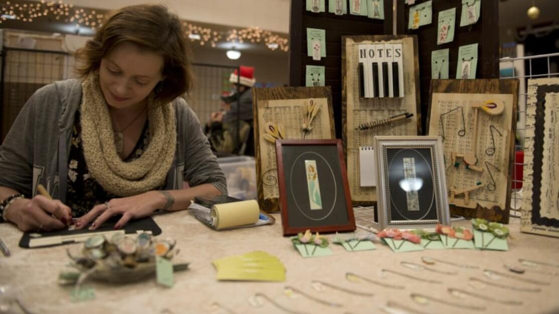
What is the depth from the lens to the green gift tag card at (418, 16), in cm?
144.9
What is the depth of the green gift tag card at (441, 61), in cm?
137.9
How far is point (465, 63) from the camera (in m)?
1.300
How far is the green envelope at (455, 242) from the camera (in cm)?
89.1
